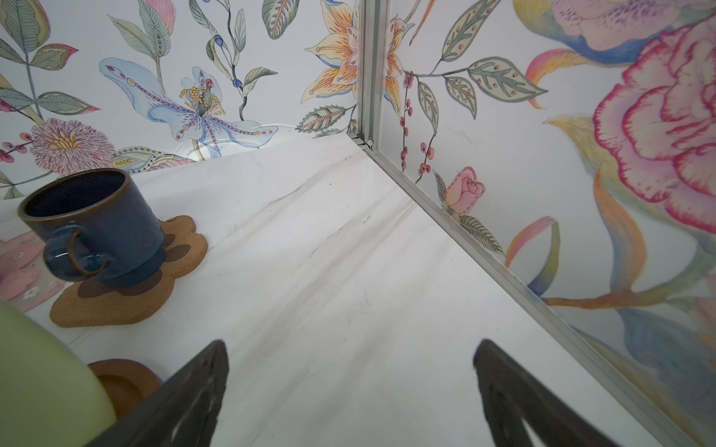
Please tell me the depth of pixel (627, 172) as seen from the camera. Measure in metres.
approximately 0.185 m
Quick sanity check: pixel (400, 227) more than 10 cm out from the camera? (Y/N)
Y
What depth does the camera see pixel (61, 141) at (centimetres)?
approximately 35.8 cm
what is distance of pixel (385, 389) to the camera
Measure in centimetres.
approximately 16.8 cm
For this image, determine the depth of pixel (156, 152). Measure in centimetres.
approximately 41.2 cm
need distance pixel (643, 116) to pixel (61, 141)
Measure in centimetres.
approximately 64.2 cm
